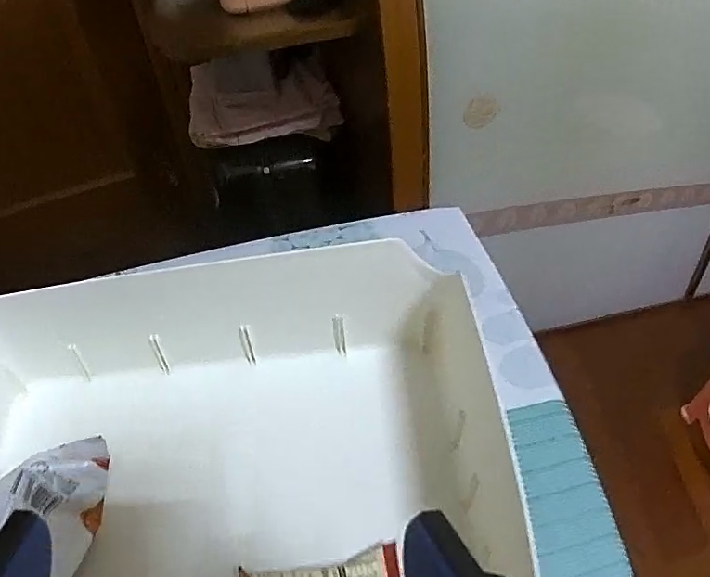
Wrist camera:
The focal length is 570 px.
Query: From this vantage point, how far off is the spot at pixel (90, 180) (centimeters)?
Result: 136.9 centimeters
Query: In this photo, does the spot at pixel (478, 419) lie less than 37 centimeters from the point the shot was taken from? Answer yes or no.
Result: yes
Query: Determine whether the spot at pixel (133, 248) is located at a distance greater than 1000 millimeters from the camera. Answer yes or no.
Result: yes
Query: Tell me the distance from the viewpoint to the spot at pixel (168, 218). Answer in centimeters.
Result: 151.7 centimeters
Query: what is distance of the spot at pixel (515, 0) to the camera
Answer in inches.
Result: 26.9 inches
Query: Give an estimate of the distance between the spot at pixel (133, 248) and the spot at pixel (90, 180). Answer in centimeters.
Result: 22.1 centimeters
